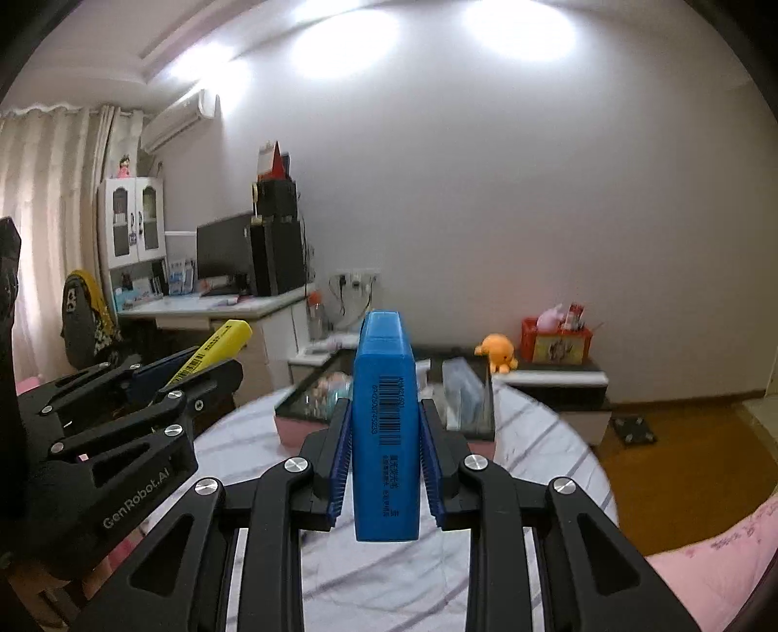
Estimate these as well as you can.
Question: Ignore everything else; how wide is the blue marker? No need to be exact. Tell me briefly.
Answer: The true width of the blue marker is 1in.

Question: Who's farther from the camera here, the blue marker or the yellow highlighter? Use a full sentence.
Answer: Between the blue marker and the yellow highlighter, the greater distance from the camera belongs to the yellow highlighter.

